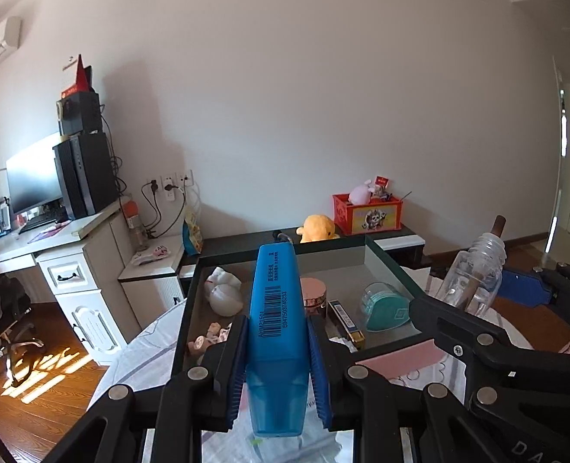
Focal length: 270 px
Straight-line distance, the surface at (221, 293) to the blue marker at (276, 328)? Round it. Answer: about 0.24 m
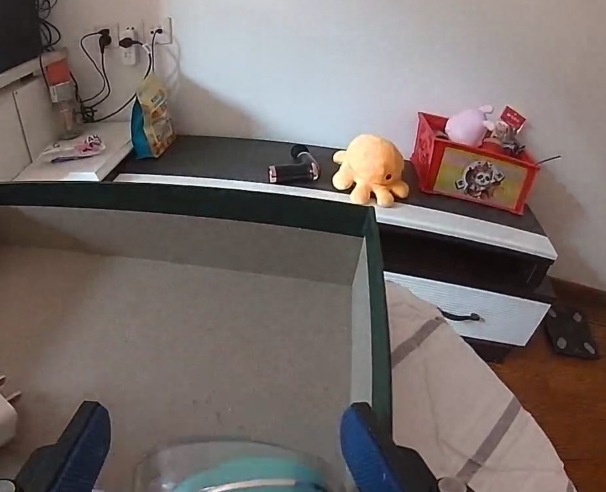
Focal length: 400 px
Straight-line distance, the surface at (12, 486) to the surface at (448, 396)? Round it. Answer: about 0.19 m
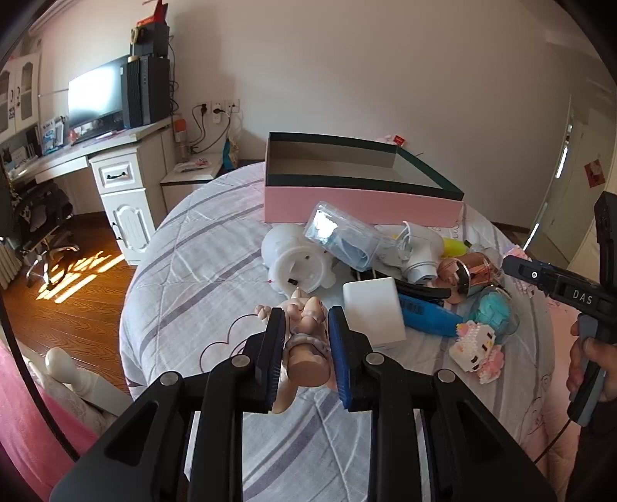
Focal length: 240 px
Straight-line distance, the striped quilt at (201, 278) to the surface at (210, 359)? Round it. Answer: about 0.08 m
